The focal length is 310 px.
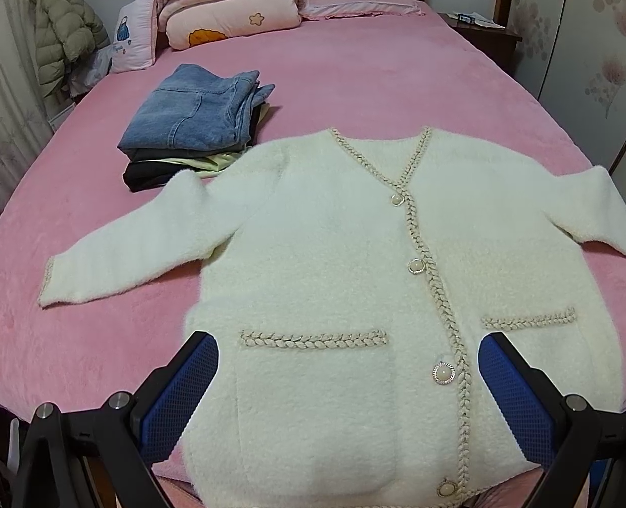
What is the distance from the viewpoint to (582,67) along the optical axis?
31.66 inches

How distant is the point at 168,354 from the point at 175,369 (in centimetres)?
28.7

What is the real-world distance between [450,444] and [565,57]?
169.6cm

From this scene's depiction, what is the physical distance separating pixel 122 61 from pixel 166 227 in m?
1.27

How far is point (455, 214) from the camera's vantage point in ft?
1.28

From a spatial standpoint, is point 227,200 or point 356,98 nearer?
point 227,200

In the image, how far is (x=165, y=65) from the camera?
1012 millimetres

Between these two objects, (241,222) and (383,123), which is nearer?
(241,222)

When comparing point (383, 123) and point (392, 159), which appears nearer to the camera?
point (392, 159)

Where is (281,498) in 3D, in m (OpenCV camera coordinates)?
(-0.036, 0.228, 0.225)

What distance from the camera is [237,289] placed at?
0.35 metres

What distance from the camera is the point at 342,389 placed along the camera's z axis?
0.889ft

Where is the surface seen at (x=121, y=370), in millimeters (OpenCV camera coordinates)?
(-243, 144, 317)

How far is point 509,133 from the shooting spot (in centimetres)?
51.2

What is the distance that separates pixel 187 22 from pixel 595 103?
180.5cm

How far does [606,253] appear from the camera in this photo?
12.35 inches

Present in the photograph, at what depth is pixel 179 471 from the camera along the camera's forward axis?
249 millimetres

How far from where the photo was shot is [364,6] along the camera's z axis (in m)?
1.11

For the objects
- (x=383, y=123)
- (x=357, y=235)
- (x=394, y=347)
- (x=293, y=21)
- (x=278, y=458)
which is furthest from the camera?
(x=293, y=21)

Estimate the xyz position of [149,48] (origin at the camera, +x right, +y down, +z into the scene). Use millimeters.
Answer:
(-745, -882, 1010)

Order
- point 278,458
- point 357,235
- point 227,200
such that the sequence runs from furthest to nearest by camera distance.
point 227,200
point 357,235
point 278,458

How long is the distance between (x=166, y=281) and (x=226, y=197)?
15.3 cm

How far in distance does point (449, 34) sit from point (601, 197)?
1011mm
